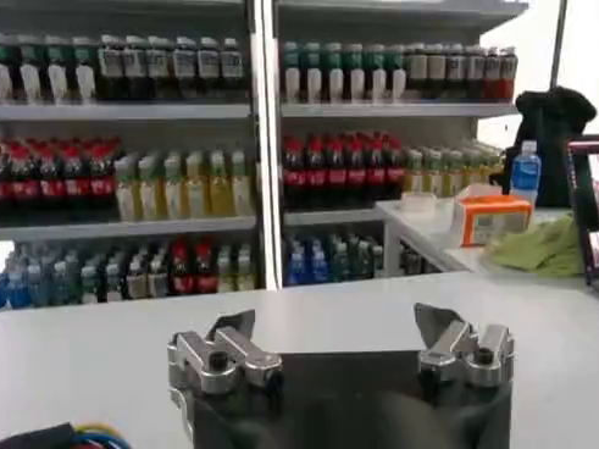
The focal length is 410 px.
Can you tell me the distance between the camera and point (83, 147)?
1.408m

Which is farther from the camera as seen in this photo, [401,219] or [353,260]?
[353,260]

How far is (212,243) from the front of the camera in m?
1.477

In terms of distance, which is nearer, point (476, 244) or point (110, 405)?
point (110, 405)

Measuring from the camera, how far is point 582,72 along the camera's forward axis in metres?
2.046

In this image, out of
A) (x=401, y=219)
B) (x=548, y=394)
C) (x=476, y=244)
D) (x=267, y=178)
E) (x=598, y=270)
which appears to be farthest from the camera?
(x=267, y=178)

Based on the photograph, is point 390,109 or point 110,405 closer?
point 110,405

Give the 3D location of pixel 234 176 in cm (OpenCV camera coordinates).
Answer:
(-20.9, -15.8, 134.9)

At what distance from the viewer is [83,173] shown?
1302 millimetres

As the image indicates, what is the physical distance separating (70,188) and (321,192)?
2.599ft

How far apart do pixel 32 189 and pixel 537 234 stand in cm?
137.7

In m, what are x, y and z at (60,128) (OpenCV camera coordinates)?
(-0.883, -0.354, 1.558)

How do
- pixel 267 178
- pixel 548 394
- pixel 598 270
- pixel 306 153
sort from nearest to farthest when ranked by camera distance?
1. pixel 548 394
2. pixel 598 270
3. pixel 267 178
4. pixel 306 153

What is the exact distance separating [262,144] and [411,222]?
0.484m

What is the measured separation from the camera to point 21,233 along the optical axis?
127.7 centimetres

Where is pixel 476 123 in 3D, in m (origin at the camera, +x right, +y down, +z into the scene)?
(0.787, -0.446, 1.743)

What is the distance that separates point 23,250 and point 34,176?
395mm

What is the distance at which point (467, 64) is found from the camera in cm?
137.6

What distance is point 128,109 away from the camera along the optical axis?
1.256 m

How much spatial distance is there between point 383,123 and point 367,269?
63.8cm

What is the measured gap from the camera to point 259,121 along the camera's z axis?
3.877 feet

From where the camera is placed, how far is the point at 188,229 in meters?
1.337

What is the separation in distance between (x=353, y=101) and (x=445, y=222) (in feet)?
1.901
